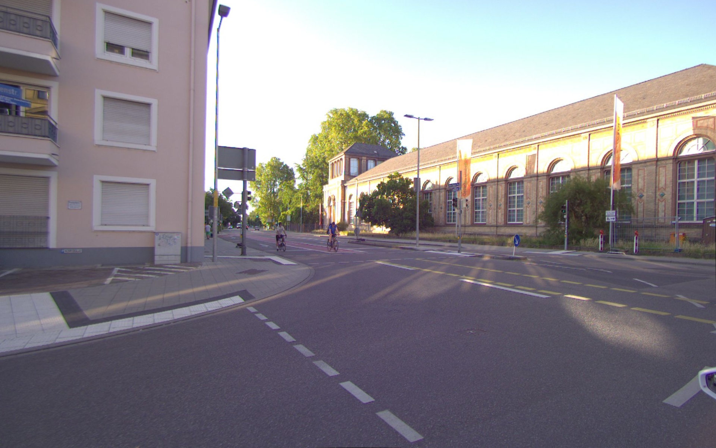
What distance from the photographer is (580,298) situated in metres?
7.85

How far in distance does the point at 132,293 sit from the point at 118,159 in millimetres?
6513

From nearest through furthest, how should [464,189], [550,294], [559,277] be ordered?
[550,294] → [559,277] → [464,189]

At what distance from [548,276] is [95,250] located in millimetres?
14334

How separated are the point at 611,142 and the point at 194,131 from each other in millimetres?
26016

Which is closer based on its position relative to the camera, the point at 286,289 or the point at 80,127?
the point at 286,289

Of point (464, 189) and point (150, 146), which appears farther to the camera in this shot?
point (464, 189)

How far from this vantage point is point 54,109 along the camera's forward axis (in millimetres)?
11318

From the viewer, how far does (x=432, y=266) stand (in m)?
13.4

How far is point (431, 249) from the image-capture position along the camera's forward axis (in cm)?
2174

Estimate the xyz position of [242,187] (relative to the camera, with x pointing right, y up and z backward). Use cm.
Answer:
(-575, 181, -1781)

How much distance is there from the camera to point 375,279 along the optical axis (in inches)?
409

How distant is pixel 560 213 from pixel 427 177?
23.9m

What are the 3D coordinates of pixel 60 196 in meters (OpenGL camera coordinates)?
(-9.34, 0.90, -11.42)

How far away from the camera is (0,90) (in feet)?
18.0

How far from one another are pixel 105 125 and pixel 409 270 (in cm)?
1105

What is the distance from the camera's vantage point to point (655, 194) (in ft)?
88.2

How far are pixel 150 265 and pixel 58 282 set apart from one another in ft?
10.1

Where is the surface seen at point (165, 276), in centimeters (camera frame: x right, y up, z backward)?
(-519, -126, -975)

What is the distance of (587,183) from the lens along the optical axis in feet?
89.0

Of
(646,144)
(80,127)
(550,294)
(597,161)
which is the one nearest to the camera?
(550,294)

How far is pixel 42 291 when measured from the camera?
7.48 m
